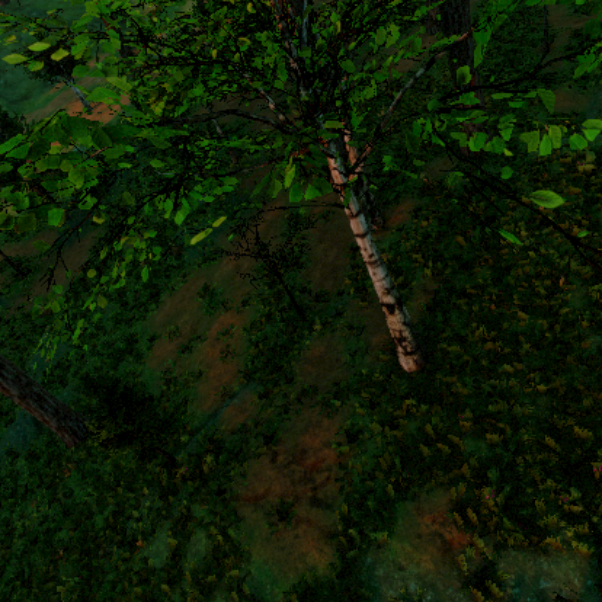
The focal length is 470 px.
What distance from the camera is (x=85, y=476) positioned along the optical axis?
53.0 feet

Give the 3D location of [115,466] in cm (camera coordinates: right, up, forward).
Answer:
(-576, -508, 1569)

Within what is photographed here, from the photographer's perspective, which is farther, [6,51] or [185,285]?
[6,51]

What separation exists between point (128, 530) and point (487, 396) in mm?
9669

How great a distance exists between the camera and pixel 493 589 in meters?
7.65

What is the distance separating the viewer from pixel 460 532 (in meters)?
8.18

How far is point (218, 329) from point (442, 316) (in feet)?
28.0

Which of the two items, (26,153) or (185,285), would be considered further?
(185,285)

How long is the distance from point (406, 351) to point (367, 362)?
5.36ft

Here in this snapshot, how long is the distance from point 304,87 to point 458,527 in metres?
7.76

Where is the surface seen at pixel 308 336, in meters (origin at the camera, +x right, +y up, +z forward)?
(0.29, -0.98, 14.05)

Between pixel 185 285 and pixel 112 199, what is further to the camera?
pixel 112 199

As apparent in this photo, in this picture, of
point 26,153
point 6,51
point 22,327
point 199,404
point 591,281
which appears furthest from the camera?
point 6,51

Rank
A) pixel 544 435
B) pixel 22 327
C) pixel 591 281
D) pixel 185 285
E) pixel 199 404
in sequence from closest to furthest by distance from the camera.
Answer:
pixel 544 435 < pixel 591 281 < pixel 199 404 < pixel 185 285 < pixel 22 327

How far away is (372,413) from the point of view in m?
10.8

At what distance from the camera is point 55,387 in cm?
2019

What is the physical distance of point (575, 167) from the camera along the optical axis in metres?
12.2

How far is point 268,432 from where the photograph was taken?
11.9 m

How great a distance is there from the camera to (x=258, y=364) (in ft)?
45.6

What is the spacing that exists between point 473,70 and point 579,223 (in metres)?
7.32

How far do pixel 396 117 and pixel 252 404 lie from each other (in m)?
15.1

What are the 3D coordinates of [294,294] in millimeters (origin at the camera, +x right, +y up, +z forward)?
(-168, 311, 16291)

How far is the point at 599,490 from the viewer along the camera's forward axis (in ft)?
24.3
